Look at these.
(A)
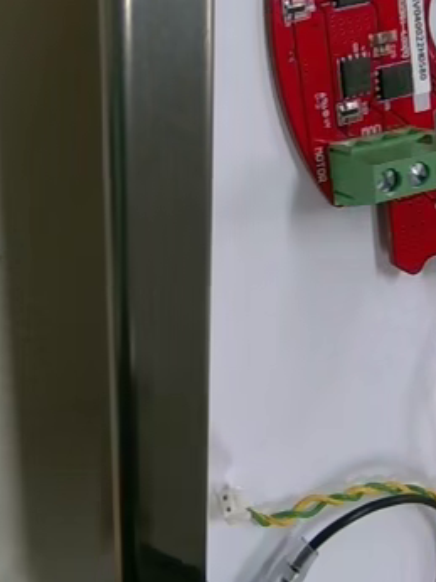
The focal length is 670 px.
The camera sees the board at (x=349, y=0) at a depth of 11.1cm.
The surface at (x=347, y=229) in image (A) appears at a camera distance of 13.2cm.
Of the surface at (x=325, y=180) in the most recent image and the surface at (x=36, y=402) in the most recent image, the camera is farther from the surface at (x=325, y=180) in the most recent image.
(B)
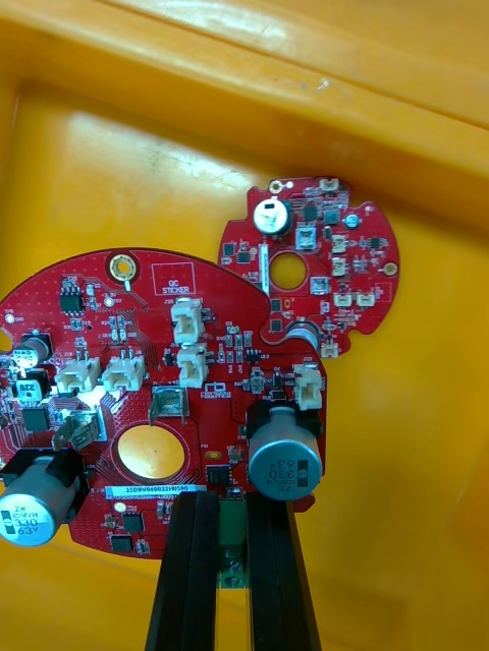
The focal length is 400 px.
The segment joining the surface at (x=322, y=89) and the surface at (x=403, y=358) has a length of 14.3cm.
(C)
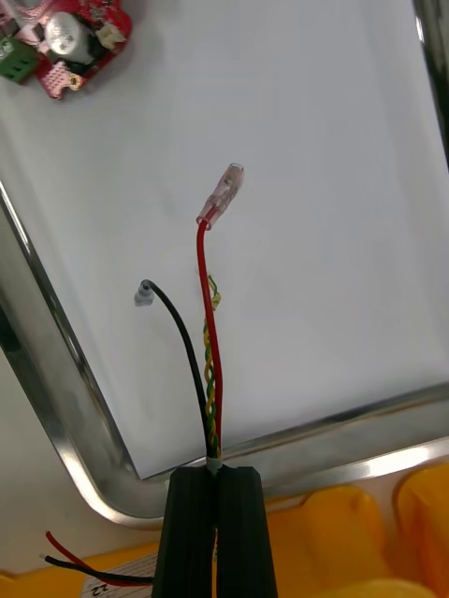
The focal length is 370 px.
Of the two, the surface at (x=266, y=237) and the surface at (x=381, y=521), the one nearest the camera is the surface at (x=266, y=237).
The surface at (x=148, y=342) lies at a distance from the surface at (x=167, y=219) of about 6.8cm.
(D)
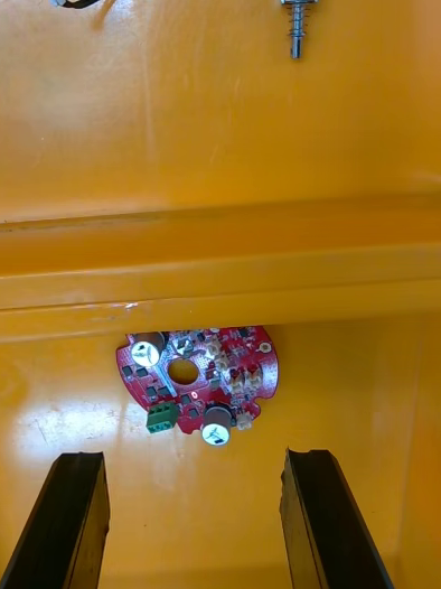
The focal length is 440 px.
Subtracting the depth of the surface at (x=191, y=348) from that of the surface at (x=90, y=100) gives -4.4cm.
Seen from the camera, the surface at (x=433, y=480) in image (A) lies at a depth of 16.5cm.
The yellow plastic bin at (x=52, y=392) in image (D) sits 26.6cm from the camera.
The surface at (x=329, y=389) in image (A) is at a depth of 14.1cm.
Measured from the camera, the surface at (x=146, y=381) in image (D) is 26.0cm away.
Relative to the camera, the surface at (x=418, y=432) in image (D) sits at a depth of 28.2cm.
